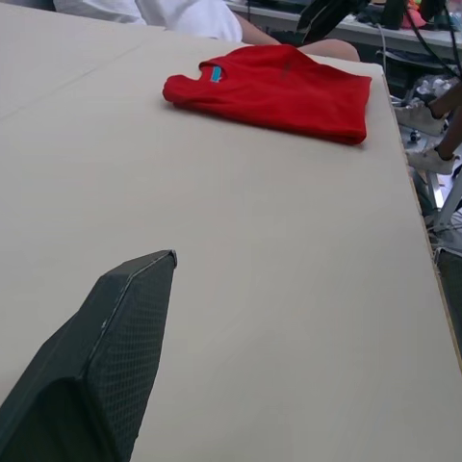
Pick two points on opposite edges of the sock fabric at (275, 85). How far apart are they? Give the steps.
Real span ≈ 21.8 cm
Edges: (201, 70), (366, 104)
Span in the image = √((366 - 201)² + (104 - 70)²) = 168 px
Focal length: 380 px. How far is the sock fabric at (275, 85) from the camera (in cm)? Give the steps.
Depth = focal length × real span / span in the image = 380 × 21.8 / 168 = 49.3 cm
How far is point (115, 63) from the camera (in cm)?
52.6
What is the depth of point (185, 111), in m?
0.41
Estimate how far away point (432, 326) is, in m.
0.21
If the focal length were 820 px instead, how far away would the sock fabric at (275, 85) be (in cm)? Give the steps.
Depth = focal length × real span / span in the image = 820 × 21.8 / 168 = 106.4 cm
